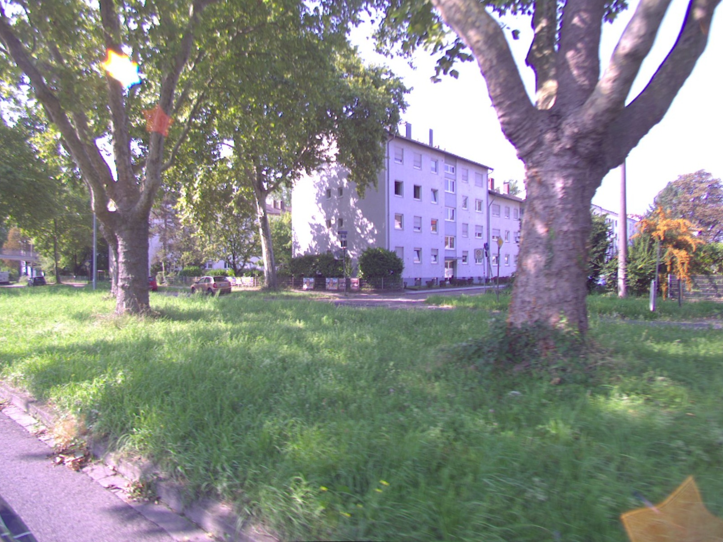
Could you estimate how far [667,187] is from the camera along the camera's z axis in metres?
59.0

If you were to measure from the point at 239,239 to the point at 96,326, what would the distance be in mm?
33572

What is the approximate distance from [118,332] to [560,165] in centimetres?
839

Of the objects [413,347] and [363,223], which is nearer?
[413,347]

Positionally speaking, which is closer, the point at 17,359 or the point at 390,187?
the point at 17,359

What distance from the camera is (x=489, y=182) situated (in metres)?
57.1

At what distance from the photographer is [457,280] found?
149ft

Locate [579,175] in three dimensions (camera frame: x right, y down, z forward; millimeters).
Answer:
(2211, -941, 4659)

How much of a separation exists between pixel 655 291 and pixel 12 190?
35.4 metres

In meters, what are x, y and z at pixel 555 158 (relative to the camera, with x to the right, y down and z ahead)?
(1.99, -1.12, 4.71)

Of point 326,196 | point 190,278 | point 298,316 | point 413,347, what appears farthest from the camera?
point 190,278

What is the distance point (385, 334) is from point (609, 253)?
1992 cm

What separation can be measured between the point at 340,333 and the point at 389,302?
1852 cm

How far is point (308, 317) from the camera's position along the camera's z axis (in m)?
11.6

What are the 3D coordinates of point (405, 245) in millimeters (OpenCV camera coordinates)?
(3762, -2167, 39146)

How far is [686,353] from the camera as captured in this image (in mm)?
5928

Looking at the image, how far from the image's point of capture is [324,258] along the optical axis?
35.0 meters

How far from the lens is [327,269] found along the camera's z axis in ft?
113

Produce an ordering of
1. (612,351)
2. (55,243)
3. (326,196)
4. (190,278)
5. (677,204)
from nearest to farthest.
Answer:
(612,351) < (326,196) < (190,278) < (677,204) < (55,243)

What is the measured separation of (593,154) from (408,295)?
29730 millimetres

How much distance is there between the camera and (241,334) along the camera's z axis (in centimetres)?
833

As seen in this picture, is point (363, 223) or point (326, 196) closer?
point (363, 223)

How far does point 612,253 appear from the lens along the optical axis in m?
23.1
